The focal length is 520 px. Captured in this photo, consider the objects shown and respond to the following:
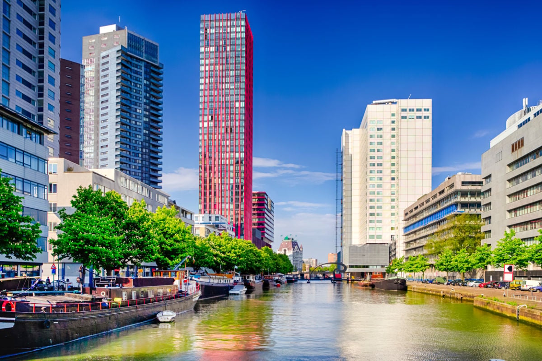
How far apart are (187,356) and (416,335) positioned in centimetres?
2382

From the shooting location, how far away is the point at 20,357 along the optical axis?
3612cm

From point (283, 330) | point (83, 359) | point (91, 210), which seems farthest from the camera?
point (91, 210)

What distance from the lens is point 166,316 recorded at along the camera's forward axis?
59.0 meters

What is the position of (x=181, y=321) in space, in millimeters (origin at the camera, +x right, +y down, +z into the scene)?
(-10602, 16691, 61312)

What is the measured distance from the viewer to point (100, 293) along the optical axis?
51.8 metres

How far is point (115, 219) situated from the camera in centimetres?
6900

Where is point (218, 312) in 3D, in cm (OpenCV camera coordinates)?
(-743, 1881, 7381)

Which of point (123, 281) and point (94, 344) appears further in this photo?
point (123, 281)

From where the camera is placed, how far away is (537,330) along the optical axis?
50750 millimetres

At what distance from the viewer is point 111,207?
6762cm

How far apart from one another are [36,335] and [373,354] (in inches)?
1011

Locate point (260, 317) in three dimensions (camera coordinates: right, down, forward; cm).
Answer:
(-138, 1778, 6725)

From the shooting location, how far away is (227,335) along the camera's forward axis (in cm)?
4947

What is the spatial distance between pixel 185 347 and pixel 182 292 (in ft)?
110

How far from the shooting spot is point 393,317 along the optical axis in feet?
220

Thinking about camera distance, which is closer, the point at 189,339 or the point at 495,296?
the point at 189,339

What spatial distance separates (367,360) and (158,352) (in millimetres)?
16086

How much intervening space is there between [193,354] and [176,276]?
132 ft

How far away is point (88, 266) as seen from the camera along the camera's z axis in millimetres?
61469

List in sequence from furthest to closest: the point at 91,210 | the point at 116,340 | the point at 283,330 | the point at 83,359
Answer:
the point at 91,210 > the point at 283,330 > the point at 116,340 > the point at 83,359

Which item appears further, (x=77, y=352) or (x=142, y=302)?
(x=142, y=302)

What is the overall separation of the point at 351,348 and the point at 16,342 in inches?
1023
